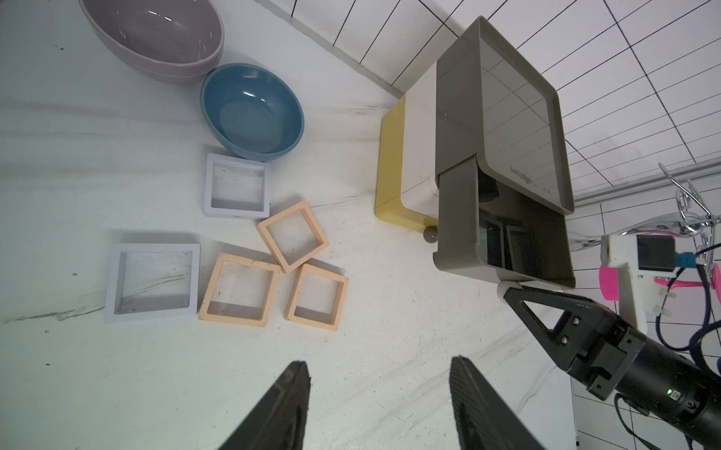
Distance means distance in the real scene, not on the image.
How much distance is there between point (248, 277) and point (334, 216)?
14.5 centimetres

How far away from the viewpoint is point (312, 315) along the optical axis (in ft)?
1.13

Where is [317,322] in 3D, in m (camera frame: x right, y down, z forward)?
(-0.071, 0.120, 0.334)

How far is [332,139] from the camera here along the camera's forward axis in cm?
41.9

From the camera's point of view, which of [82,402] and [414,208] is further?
[414,208]

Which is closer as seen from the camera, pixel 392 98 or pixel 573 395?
pixel 392 98

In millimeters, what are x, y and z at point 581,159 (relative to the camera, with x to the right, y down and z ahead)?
(540, -161, 650)

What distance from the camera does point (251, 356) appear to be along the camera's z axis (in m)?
0.30

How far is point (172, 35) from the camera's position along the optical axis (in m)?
0.31

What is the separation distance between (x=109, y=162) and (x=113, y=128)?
1.44 inches

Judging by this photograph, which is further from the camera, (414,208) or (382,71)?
(382,71)

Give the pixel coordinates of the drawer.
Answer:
[507,117]

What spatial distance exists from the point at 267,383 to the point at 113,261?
201mm

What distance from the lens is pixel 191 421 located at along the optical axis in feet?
0.85

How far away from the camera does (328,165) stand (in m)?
0.41

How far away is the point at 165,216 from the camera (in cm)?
27.8

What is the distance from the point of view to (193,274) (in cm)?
27.6

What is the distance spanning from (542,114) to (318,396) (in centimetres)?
47.8
